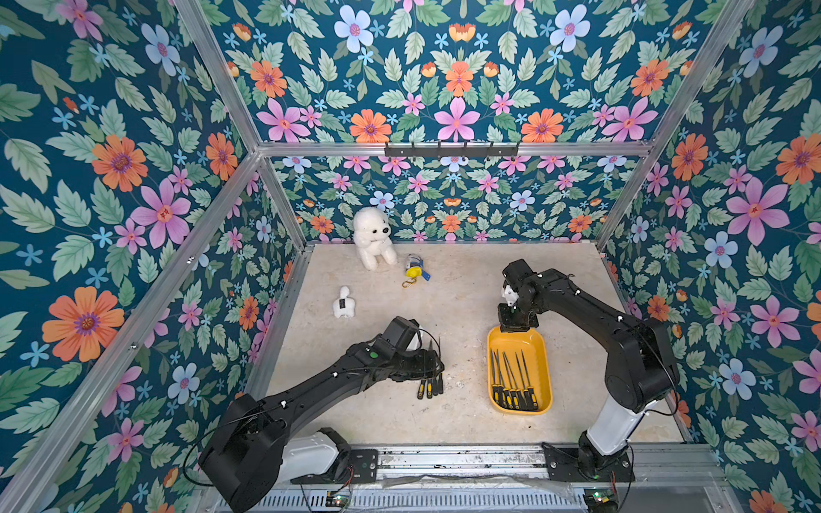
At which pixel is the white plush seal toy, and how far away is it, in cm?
(372, 229), 103.1 cm
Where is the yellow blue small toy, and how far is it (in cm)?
(413, 266), 109.6 cm
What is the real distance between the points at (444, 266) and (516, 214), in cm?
33.5
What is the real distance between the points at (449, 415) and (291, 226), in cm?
86.9
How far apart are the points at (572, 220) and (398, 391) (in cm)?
87.8
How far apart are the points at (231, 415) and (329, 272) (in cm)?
75.0
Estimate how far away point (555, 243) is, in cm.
126.0
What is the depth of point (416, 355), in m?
0.754
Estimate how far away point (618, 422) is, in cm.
56.7
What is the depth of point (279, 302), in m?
1.121
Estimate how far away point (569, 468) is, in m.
0.742
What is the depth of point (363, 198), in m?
1.109
